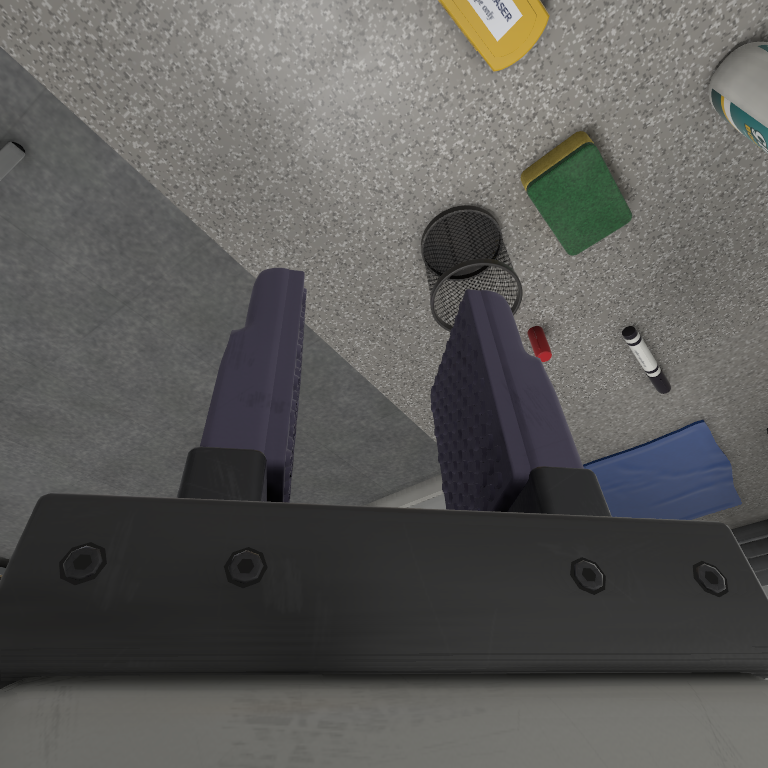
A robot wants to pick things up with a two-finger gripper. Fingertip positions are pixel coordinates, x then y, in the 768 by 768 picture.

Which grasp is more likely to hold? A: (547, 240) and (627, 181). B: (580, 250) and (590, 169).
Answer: A

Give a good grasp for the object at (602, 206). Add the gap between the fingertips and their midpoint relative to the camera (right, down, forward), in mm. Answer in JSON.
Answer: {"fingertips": [[531, 220], [618, 161]], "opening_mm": 87, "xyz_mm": [178, -180, 482]}

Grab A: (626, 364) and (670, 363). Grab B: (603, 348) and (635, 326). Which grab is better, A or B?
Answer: A

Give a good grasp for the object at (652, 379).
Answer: [[630, 365], [661, 350]]

